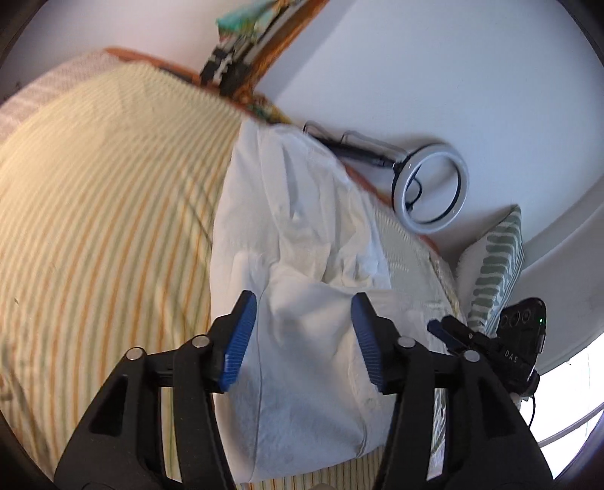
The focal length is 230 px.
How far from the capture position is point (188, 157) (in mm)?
215

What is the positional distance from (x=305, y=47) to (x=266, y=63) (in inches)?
3.45

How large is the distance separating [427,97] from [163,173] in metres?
0.510

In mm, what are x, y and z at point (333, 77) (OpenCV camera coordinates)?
(59, -315, 355)

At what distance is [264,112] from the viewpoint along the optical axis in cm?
36.4

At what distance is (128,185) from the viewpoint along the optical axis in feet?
0.515

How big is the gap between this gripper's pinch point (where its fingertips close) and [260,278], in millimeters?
49

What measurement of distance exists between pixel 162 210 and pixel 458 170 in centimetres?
66.2

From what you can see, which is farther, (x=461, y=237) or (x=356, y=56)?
(x=461, y=237)

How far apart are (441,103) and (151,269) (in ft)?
1.922

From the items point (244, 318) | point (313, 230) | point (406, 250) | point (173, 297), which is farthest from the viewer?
point (406, 250)

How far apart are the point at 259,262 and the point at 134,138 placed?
0.187 m

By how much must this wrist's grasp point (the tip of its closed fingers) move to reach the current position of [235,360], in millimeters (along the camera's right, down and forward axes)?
(-25, 9, -54)

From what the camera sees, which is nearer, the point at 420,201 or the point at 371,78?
the point at 371,78

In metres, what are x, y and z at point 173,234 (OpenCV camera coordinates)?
(-0.104, -0.008, 0.169)

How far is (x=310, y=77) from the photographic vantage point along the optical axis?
1.159 feet

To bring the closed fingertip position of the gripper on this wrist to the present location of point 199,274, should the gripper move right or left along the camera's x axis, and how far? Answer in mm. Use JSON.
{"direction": "left", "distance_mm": 78}

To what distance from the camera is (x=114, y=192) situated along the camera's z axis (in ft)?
0.477

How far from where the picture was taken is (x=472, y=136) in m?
0.435

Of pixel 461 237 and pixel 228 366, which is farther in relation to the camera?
pixel 461 237

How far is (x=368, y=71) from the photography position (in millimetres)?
341

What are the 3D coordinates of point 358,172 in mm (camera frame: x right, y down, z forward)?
(136, -174, 534)

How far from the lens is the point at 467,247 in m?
0.831

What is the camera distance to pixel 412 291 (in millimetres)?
424

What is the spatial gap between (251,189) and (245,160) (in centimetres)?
4.4

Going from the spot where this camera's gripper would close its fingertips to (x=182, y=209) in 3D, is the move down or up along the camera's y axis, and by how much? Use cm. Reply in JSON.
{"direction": "up", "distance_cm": 6.5}

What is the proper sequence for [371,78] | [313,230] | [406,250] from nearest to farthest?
[313,230], [371,78], [406,250]
